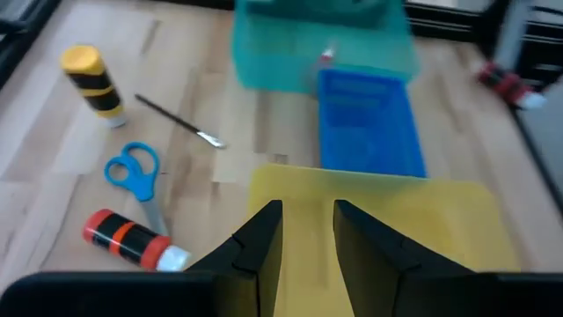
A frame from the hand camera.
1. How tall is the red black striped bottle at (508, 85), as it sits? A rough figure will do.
0.03 metres
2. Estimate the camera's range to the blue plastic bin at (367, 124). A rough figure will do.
0.41 metres
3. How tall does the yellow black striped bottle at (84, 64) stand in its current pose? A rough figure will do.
0.10 metres
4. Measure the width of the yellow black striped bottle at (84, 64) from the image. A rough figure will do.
0.03 metres
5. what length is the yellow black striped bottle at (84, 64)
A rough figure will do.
0.10 metres
